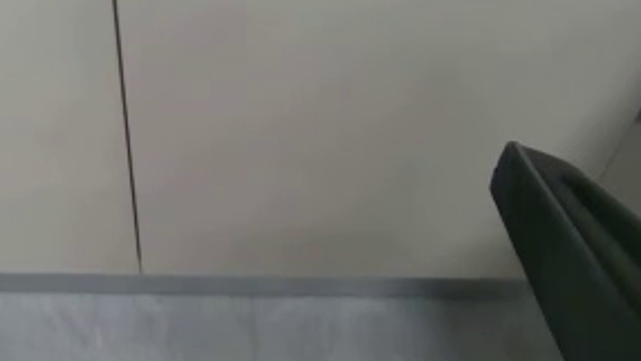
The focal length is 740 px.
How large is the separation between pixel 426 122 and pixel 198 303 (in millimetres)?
397

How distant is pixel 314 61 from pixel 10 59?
0.23 m

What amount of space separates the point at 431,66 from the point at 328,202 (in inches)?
6.86

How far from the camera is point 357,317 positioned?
89.8cm

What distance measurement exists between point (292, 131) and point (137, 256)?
0.756ft

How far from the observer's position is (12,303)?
84.0cm

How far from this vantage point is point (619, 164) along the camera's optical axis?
27.92 inches

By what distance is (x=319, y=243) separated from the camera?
0.75 meters

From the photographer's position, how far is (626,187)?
0.72 metres

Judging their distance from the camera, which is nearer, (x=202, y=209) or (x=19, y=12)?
(x=19, y=12)

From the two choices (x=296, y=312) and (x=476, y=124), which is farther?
(x=296, y=312)

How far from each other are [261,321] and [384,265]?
0.590ft

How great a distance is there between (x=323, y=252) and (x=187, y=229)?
0.477ft

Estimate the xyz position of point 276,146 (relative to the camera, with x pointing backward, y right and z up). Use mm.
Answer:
(-637, -39, 29)

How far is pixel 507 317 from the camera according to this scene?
0.93 m

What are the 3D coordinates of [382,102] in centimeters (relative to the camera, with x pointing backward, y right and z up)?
(-61.2, 4.7, 6.3)

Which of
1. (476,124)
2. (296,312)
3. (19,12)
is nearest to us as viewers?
(19,12)

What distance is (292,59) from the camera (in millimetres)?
564

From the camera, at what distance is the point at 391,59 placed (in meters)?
0.58

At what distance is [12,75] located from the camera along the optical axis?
0.53 m

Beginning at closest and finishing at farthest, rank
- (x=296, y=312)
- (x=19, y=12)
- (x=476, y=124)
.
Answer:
(x=19, y=12) → (x=476, y=124) → (x=296, y=312)

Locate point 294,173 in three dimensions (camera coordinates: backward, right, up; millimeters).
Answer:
(-666, -25, 6)

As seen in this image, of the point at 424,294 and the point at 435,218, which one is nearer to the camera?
the point at 435,218
